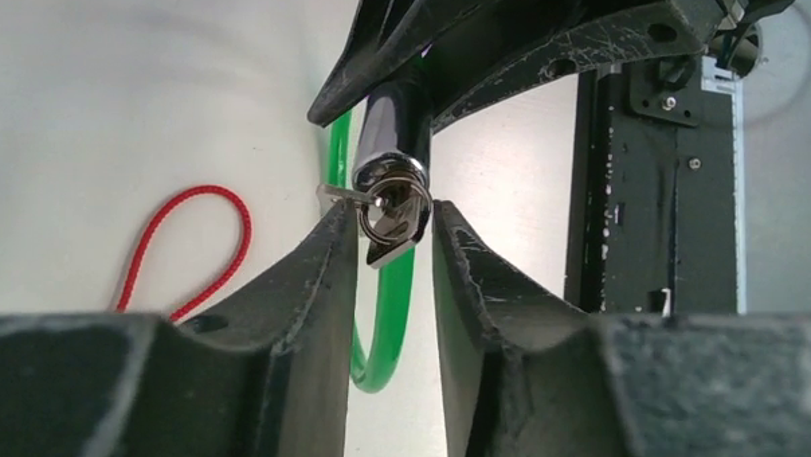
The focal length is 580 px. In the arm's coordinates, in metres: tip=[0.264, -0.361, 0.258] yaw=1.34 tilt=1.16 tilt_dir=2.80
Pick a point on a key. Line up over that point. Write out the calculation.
Key: at (395, 219)
Going straight down, the gripper lands at: (394, 212)
Gap right in the picture ≈ 0.000 m
Gap up in the picture ≈ -0.003 m
Picture right, in the arm's axes = (cos(yaw), sin(yaw)) = (cos(1.34), sin(1.34)) = (0.229, 0.973)
Picture up, in the arm's axes = (-sin(yaw), cos(yaw)) = (-0.973, 0.229)
Move = gap right · picture right + gap up · picture up = 0.000 · (0.229, 0.973) + (-0.003) · (-0.973, 0.229) = (0.003, -0.001) m
New position = tip + move = (0.264, -0.361) + (0.003, -0.001) = (0.267, -0.362) m
Distance to move = √(0.003² + (-0.001)²) = 0.003 m
Lined up before moving (within 0.02 m)? 0.003 < 0.02, so yes
